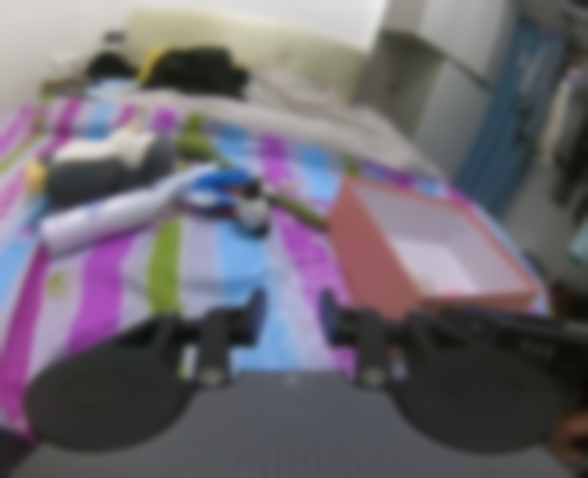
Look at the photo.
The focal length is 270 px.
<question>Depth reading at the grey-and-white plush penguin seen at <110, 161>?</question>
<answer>roughly 39.4 centimetres</answer>
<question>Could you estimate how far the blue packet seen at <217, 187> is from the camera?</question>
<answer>roughly 48.2 centimetres</answer>
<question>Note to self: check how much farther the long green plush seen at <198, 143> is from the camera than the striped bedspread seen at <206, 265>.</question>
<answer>roughly 25.0 centimetres</answer>
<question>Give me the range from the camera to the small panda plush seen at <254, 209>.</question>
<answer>roughly 44.6 centimetres</answer>
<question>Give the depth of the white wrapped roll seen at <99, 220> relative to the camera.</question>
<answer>roughly 33.4 centimetres</answer>
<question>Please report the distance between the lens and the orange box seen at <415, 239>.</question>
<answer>roughly 62.0 centimetres</answer>
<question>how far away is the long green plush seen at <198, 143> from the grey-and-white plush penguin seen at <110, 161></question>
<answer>roughly 27.0 centimetres</answer>
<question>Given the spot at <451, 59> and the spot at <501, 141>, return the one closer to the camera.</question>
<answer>the spot at <451, 59></answer>
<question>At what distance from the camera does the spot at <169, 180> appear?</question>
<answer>roughly 49.7 centimetres</answer>
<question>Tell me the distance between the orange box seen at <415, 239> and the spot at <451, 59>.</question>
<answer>roughly 186.6 centimetres</answer>
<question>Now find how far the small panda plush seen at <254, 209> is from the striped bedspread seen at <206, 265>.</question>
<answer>roughly 12.2 centimetres</answer>
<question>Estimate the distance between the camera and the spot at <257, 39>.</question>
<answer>roughly 160.8 centimetres</answer>
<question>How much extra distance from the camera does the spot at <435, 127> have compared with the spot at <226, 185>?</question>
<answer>roughly 142.3 centimetres</answer>
